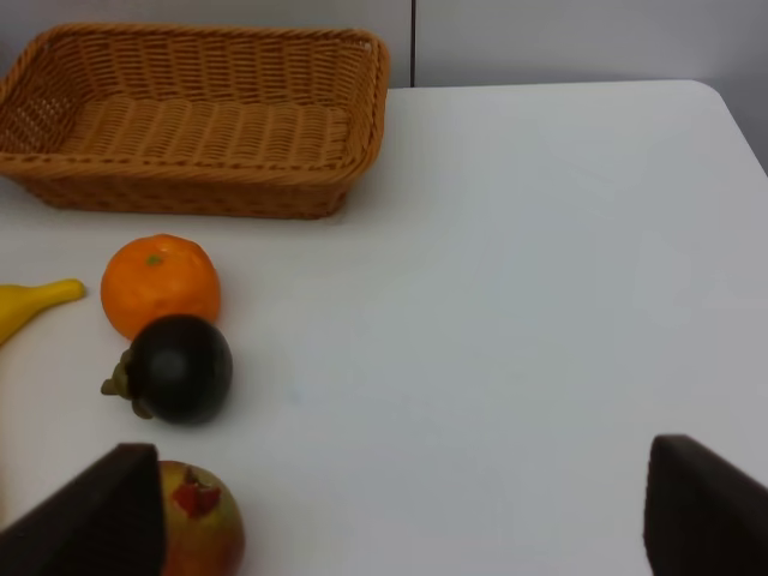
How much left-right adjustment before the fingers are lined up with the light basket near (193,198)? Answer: 5.5 inches to the left
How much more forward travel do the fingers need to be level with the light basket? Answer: approx. 16.3 inches
